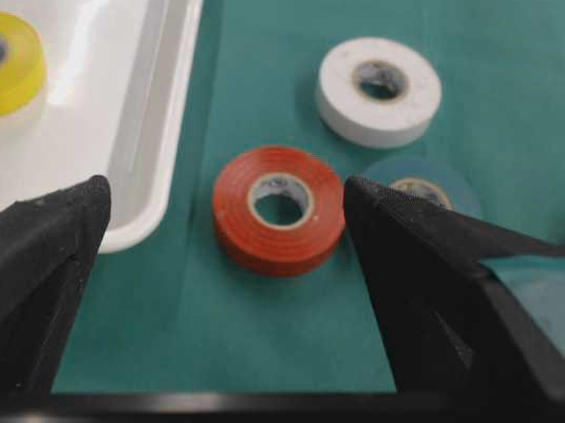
<question>Is the white tape roll near (378, 95) more than 0.03 m wide, edge to edge? Reply YES or NO.</question>
<answer>YES.</answer>
<question>Could you check which is nearer to the camera, the white tape roll near (378, 95) or the orange tape roll near (272, 249)?</question>
<answer>The orange tape roll.</answer>
